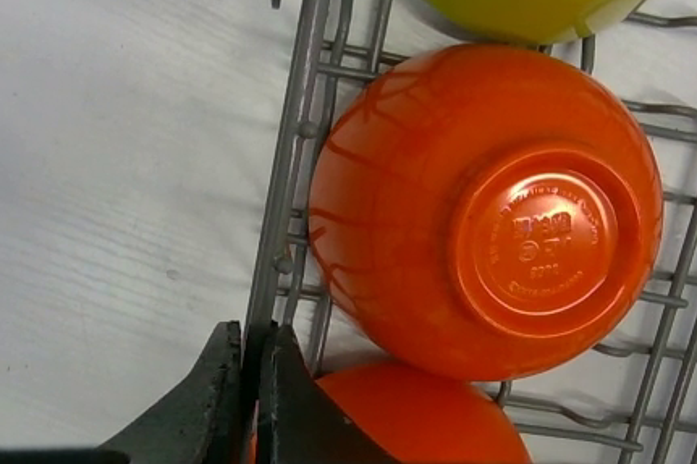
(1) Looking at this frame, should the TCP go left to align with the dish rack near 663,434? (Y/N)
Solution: N
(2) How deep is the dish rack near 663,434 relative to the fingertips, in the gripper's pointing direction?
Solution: Roughly 2.9 centimetres
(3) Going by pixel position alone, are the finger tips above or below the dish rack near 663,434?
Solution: Above
